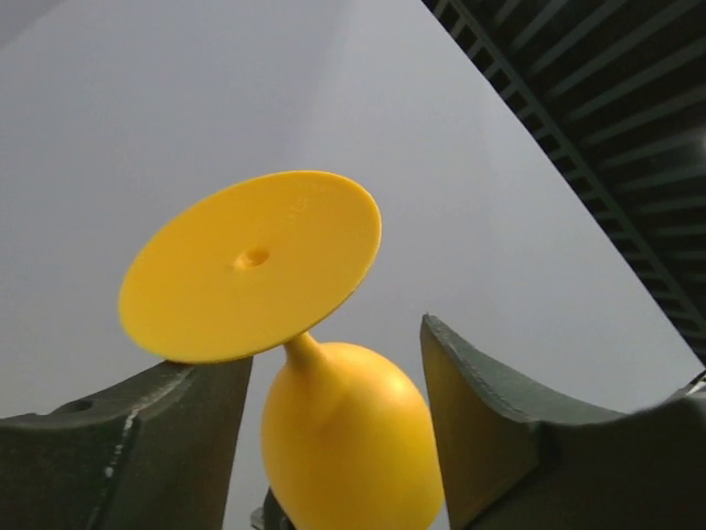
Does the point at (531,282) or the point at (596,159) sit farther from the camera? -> The point at (596,159)
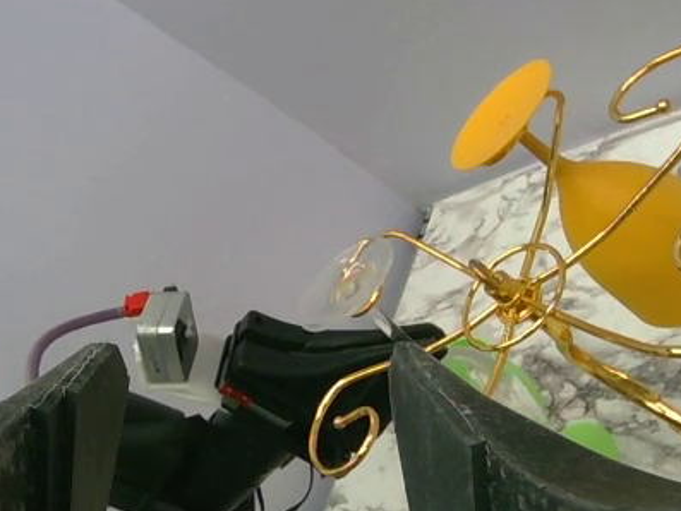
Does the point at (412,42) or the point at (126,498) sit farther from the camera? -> The point at (412,42)
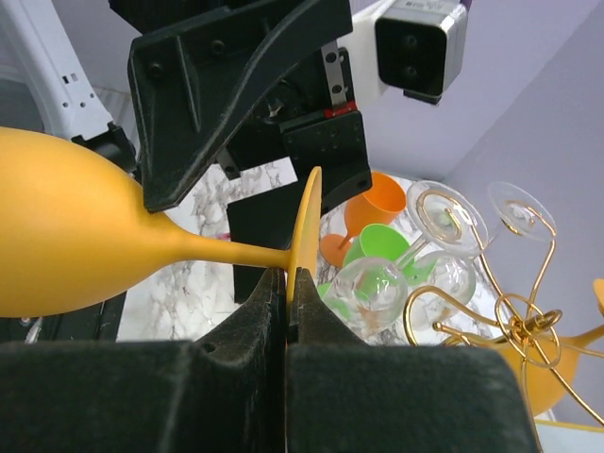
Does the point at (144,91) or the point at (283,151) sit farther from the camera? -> The point at (283,151)
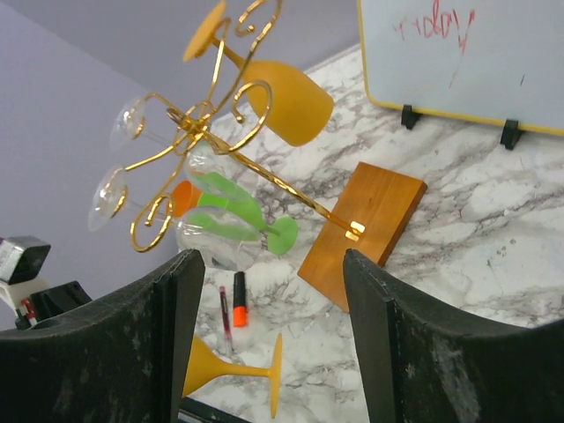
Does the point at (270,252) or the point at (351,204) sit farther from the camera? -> The point at (270,252)
